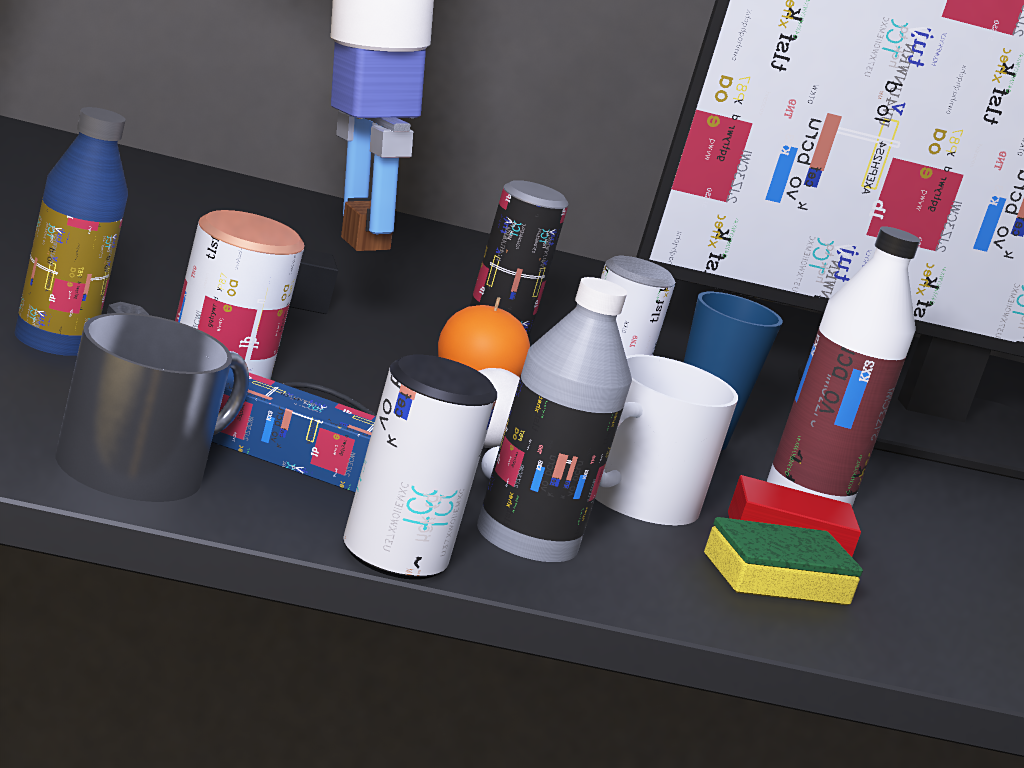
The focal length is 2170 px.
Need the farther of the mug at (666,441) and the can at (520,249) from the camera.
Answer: The can
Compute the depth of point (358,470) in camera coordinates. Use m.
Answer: About 1.39 m
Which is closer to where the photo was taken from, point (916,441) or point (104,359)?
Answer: Point (104,359)
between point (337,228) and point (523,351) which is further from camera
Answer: Point (337,228)
